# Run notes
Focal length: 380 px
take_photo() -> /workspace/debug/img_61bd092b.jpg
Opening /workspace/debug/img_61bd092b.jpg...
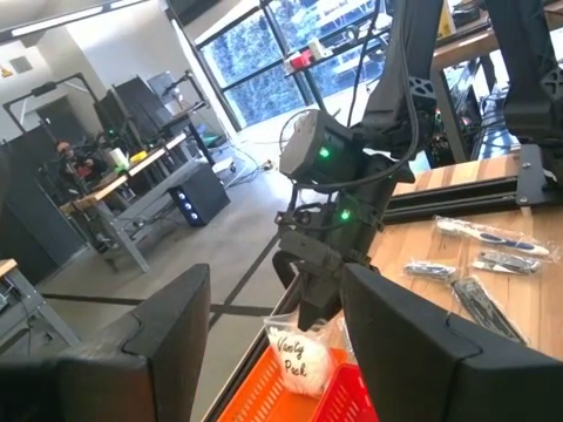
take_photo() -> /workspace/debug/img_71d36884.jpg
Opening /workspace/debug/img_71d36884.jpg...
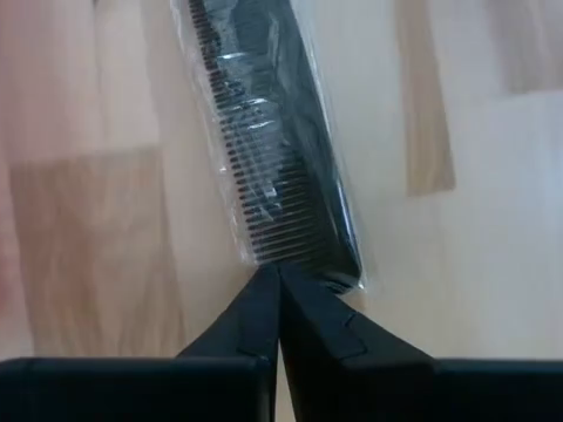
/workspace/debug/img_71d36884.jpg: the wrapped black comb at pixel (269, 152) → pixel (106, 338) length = 7.3 cm
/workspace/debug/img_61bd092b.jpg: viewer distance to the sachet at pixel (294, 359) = 44.6 cm
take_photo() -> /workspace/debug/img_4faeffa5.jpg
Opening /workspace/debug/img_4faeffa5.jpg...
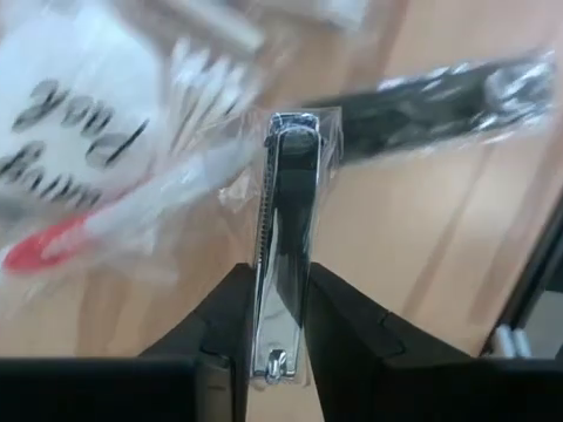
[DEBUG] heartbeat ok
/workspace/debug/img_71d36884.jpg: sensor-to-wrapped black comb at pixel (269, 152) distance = 11.3 cm
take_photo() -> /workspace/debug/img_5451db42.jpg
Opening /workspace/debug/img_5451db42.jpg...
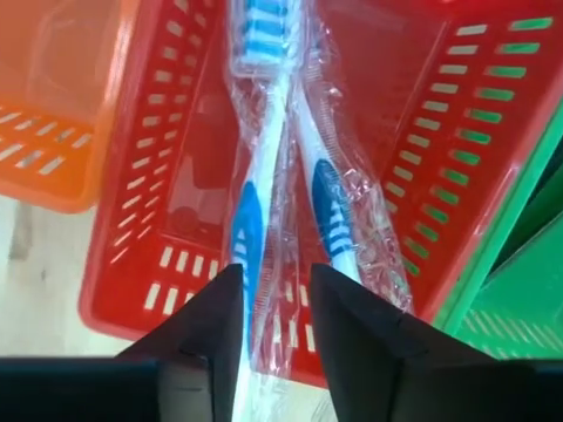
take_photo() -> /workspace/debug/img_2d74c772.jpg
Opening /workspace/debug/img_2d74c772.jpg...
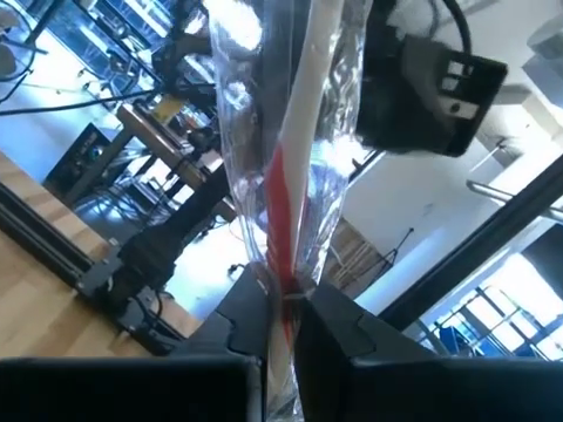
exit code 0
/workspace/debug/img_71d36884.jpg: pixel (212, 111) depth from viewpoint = 11.3 cm
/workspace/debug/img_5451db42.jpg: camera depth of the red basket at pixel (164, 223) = 16.4 cm
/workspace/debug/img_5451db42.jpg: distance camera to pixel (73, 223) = 16.3 cm
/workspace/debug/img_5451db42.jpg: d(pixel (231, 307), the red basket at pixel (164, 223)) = 9.8 cm
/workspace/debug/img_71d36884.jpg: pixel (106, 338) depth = 10.8 cm
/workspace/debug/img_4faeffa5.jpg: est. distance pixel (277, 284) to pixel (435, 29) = 13.7 cm
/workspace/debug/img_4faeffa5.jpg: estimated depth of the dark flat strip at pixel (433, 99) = 17.3 cm
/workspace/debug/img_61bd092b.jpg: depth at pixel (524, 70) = 50.4 cm
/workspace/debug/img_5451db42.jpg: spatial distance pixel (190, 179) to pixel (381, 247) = 8.2 cm
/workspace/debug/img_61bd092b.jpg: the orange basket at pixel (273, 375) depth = 48.6 cm
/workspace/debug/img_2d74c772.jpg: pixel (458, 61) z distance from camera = 21.4 cm
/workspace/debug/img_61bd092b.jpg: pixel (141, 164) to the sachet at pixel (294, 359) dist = 323.5 cm
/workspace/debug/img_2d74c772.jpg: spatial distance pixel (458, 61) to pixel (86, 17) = 446.7 cm
